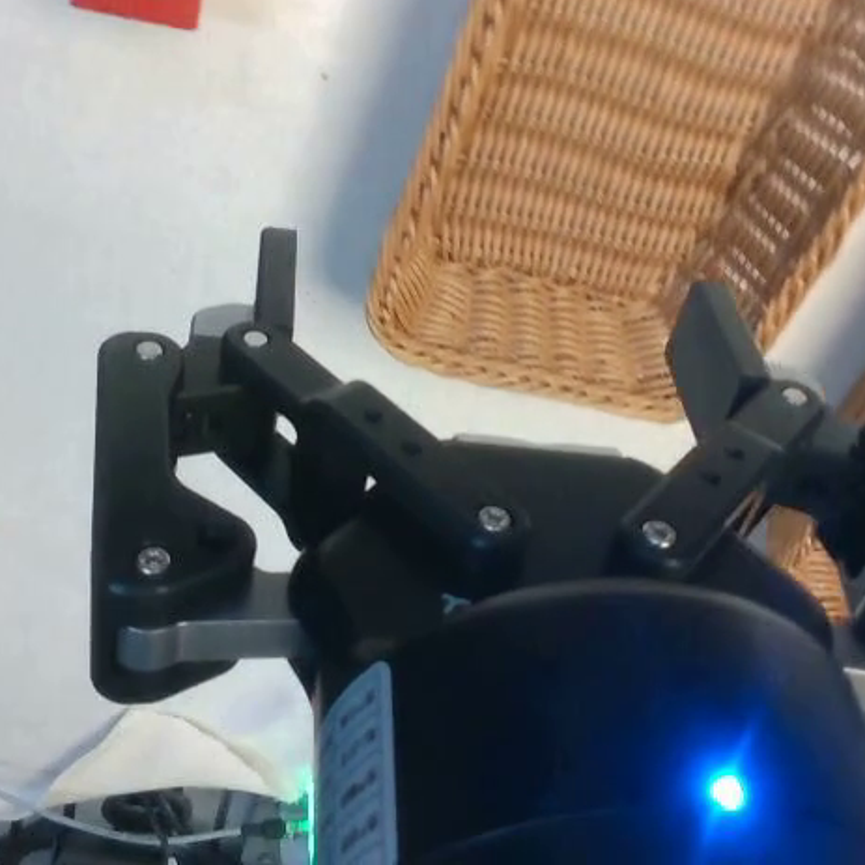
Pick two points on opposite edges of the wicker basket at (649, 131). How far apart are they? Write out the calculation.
True size ≈ 19.4 cm
Edges: (433, 115), (859, 206)
Apparent size = √((859 − 433)² + (206 − 115)²) = 436 px
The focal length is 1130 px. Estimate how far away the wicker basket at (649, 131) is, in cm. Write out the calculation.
Distance from the camera = focal length × true size ÷ apparent size = 1130 × 19.4 ÷ 436 = 50.3 cm
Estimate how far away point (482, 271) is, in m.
0.573
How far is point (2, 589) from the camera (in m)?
0.729
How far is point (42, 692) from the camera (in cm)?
80.3
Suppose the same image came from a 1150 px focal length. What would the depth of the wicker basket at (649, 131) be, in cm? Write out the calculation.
Distance from the camera = focal length × true size ÷ apparent size = 1150 × 19.4 ÷ 436 = 51.2 cm
